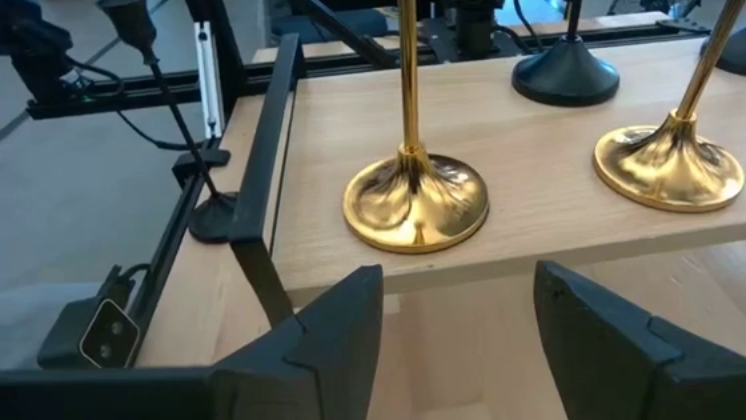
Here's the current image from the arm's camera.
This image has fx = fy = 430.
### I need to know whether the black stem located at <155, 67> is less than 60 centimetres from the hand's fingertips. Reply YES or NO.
YES

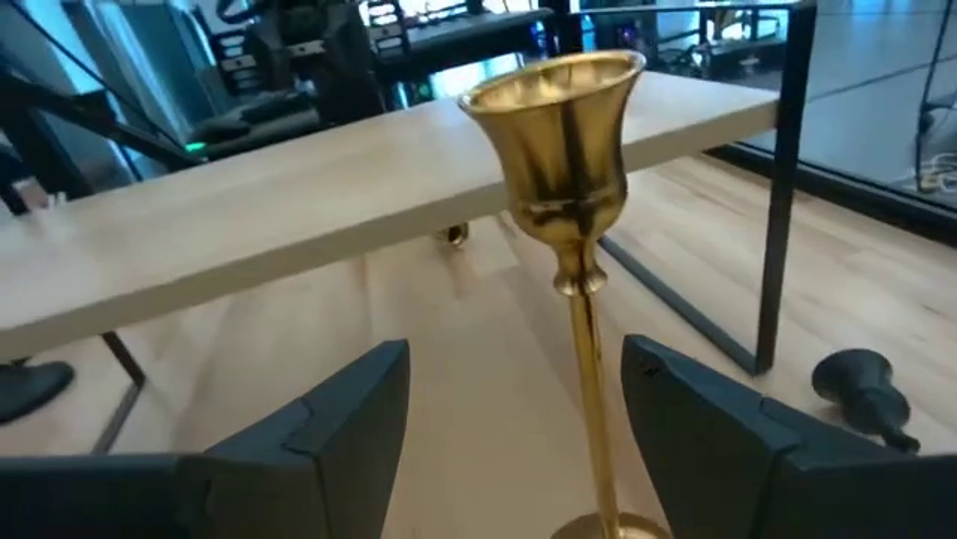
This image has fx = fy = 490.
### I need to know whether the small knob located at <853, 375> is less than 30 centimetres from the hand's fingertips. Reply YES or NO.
YES

